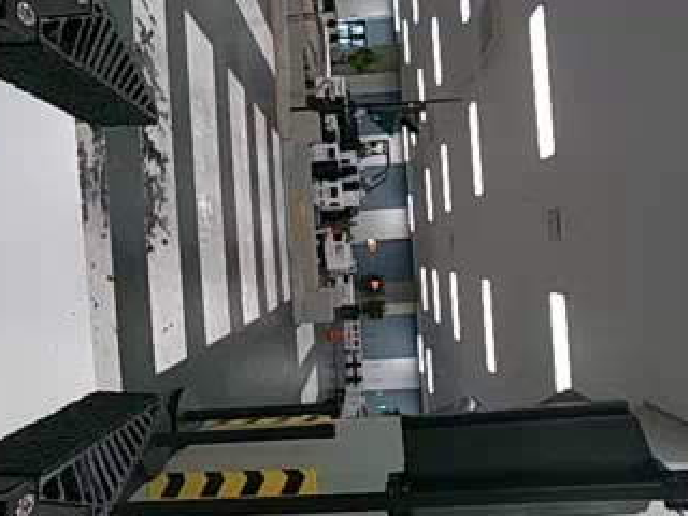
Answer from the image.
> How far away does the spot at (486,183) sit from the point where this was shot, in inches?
About 237.3 in.
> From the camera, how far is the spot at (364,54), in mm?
About 10407 mm.
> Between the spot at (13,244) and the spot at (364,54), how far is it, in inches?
About 431.8 in.
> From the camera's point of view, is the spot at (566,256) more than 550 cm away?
No.
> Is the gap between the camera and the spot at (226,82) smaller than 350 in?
Yes.
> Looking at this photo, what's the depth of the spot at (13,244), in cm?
About 45.2 cm.
